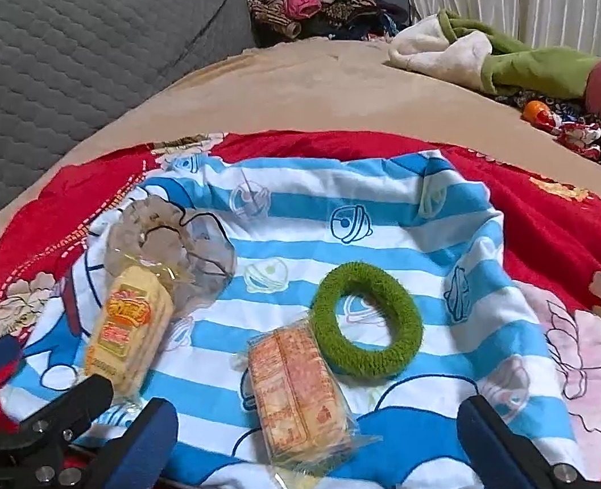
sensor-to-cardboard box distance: No cardboard box visible.
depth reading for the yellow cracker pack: 18.3 centimetres.
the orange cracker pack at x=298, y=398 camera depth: 15.3 centimetres.
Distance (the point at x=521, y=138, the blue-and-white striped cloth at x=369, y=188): 39.9 centimetres.
